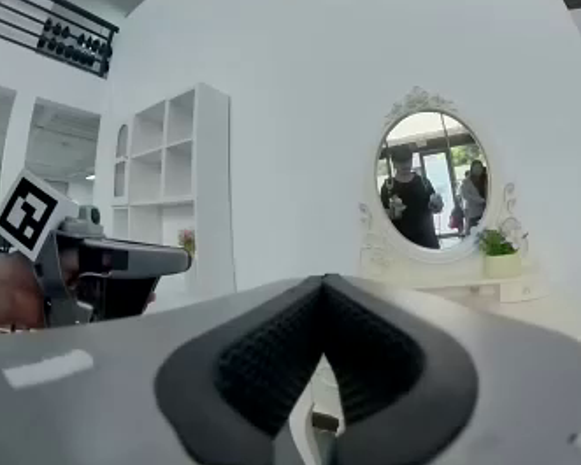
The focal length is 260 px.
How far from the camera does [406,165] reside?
3.319ft

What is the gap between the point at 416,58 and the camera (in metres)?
0.884

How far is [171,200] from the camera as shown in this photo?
4.609ft

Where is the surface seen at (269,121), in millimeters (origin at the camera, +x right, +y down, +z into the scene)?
(-124, -578, 1326)

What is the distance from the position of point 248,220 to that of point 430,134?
101.0cm

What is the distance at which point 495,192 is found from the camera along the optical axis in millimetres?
822

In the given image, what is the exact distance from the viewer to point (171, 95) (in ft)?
4.587

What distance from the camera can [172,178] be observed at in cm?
146.9

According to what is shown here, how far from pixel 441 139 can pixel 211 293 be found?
4.346ft

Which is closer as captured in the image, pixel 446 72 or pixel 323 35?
pixel 446 72

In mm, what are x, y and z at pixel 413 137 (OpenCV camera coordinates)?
(512, -373, 973)

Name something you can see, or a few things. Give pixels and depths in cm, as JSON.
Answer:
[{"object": "table", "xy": [467, 286], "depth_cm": 83.3}]

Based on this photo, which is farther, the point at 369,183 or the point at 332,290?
the point at 369,183

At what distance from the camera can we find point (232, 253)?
153.9 centimetres

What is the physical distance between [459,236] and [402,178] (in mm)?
328

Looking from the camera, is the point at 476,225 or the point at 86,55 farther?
the point at 86,55

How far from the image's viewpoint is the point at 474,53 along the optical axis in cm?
75.7

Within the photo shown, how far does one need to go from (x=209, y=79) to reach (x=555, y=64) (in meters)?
1.951
